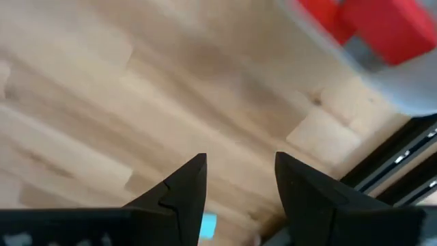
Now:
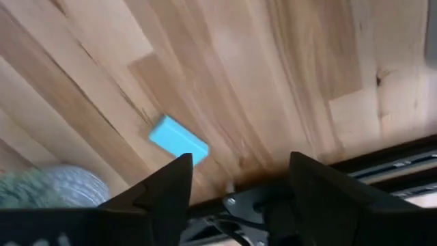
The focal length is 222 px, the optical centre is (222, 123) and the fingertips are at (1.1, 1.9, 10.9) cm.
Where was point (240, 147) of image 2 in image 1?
[240, 205]
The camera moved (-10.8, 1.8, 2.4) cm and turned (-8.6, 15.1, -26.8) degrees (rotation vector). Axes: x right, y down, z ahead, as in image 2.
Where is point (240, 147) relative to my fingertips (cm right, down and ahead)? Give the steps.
Match in image 1: (240, 205)
Lens distortion: small
Corrected for the turn = (240, 205) rotated by (8.6, -15.1, 26.8) degrees = (152, 158)
Shift in x = 152 - 240 = -88 px
Pixels from centre = 152 - 222 = -70 px
Depth = (focal length * move right - pixels from centre * move ahead) / shift = (222 * (-10.8) - (-70) * 2.4) / (-88) = (-2397.6 - (-168)) / (-88) = -2229.6 / (-88) = 25.3 cm
Right of the camera = (x - centre x) * depth / focal length = (240 - 222) * 25.3 / 222 = 2.1 cm
Down from the camera = (y - centre y) * depth / focal length = (147 - 123) * 25.3 / 222 = 2.7 cm
Offset = (right, down, depth) - fingertips = (2.1, 2.7, 25.3) - (1.1, 1.9, 10.9) = (1.0, 0.8, 14.4) cm
Between the fingers? no
